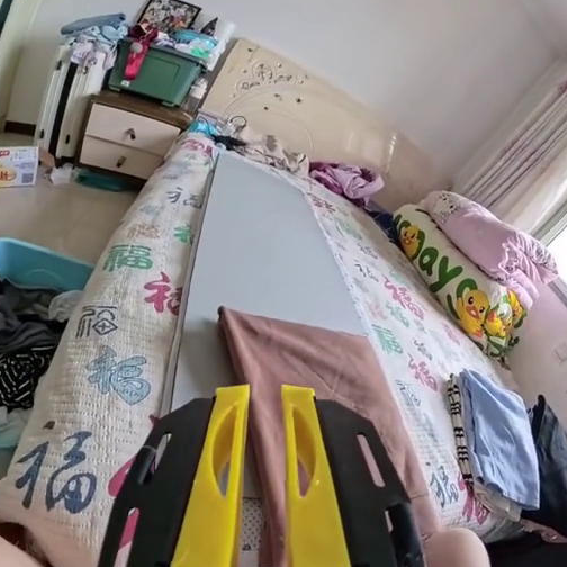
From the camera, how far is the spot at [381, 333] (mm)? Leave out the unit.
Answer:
886
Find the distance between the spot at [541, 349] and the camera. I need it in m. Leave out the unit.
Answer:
1.495
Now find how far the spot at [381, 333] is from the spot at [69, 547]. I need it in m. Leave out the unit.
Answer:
0.866
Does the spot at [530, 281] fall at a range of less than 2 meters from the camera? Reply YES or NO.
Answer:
YES
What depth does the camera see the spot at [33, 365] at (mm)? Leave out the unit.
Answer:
549
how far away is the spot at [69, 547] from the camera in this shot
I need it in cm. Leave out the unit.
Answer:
18.6
